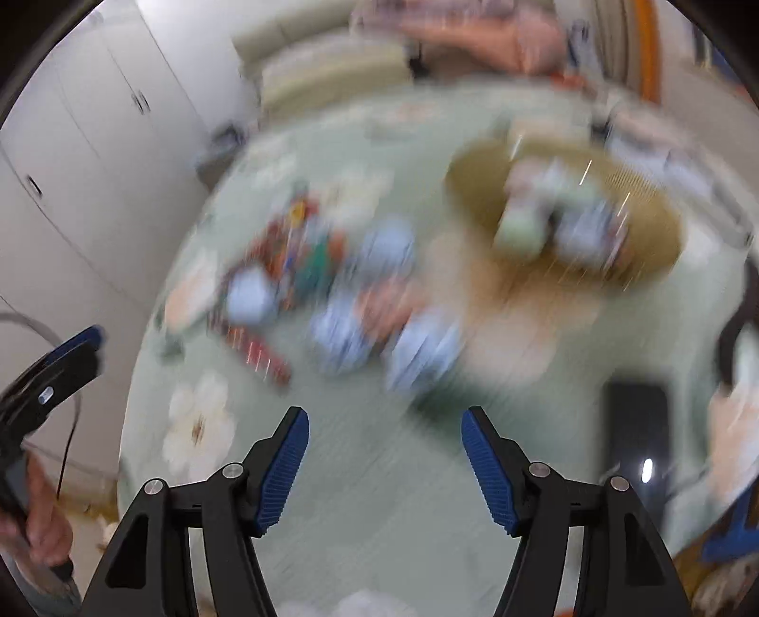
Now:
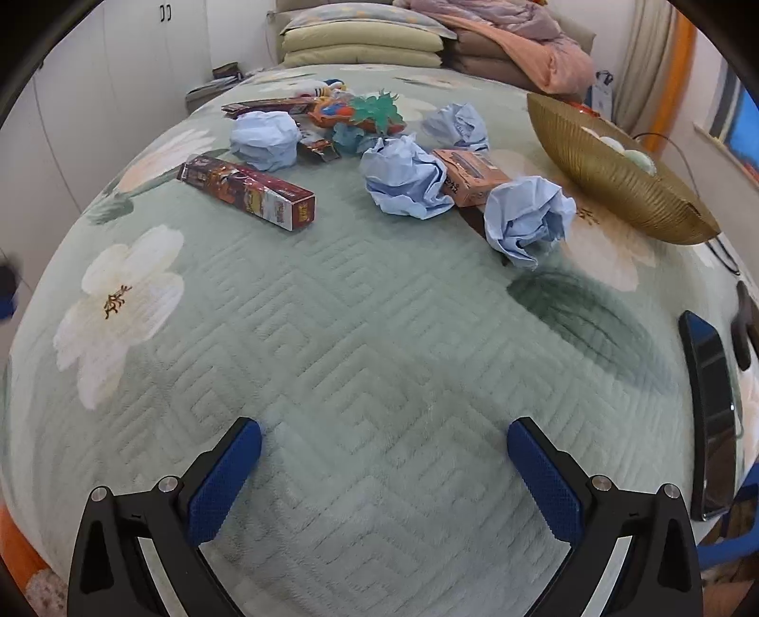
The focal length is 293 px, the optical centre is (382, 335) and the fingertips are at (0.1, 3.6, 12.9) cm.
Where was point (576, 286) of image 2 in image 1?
[462, 400]
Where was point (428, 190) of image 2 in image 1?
[349, 351]
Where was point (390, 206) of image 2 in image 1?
[330, 365]
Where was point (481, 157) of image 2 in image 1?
[401, 278]
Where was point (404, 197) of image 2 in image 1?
[336, 360]
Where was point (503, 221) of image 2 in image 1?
[394, 371]
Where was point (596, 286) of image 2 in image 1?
[483, 395]
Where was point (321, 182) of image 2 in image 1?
[294, 334]
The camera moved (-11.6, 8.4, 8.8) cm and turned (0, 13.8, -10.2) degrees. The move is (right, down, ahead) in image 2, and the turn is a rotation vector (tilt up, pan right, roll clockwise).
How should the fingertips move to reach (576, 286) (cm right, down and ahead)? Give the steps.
Match in image 1: (462, 400)
Lens distortion: too large to triangulate
Estimated depth ≈ 14.6 cm
Right of the camera ≈ 11.7 cm
Down from the camera ≈ -3.0 cm
Offset = (right, down, depth) - fingertips = (11.7, -3.0, 14.6) - (0.1, 3.6, 12.9) = (11.6, -6.6, 1.7) cm
Between the fingers? no
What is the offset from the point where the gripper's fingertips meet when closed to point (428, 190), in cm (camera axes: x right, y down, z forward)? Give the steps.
Match in image 1: (349, 351)
Lens distortion: large, but it mostly cancels out here
Without the rotation = (349, 351) rotated by (0, -13.8, 10.2) degrees = (272, 339)
Parallax in x = 272 - 428 = -156 px
Pixels from centre = 272 - 382 = -110 px
Depth = (focal length · move right - pixels from centre · move ahead) / parallax = (293 · (-11.6) - (-110) · 8.8) / (-156) = (-3398.8 - (-968)) / (-156) = -2430.8 / (-156) = 15.6 cm
Right of the camera ≈ 2.7 cm
Down from the camera ≈ -8.6 cm
Offset = (right, down, depth) - fingertips = (2.7, -8.6, 15.6) - (0.1, 3.6, 12.9) = (2.6, -12.2, 2.7) cm
Between the fingers? no
